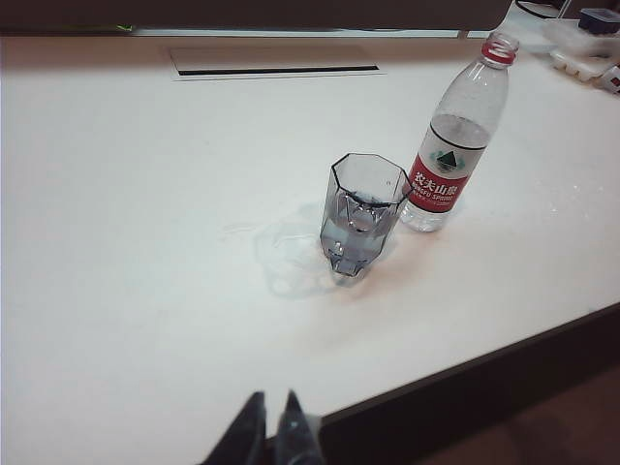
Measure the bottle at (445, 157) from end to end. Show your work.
True span: about 22.5 cm
Opposite edges: (409, 226), (509, 37)
Span in the image = sqrt((509 - 409)^2 + (226 - 37)^2) = 214 px
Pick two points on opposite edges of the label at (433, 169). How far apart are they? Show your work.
True span: about 6.0 cm
Opposite edges: (415, 162), (465, 183)
Span in the image = sqrt((465 - 415)^2 + (183 - 162)^2) = 54 px
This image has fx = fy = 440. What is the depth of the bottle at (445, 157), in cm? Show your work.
Distance from the camera = focal length * true span / span in the image = 440 * 22.5 / 214 = 46.3 cm
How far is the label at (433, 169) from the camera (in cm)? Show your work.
Distance from the camera = focal length * true span / span in the image = 440 * 6.0 / 54 = 48.9 cm
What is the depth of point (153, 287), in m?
0.417
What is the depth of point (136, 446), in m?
0.321
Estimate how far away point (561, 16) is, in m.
1.161
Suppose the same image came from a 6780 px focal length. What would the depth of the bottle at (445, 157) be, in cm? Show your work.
Distance from the camera = focal length * true span / span in the image = 6780 * 22.5 / 214 = 712.9 cm
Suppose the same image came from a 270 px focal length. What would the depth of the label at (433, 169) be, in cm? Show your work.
Distance from the camera = focal length * true span / span in the image = 270 * 6.0 / 54 = 30.0 cm
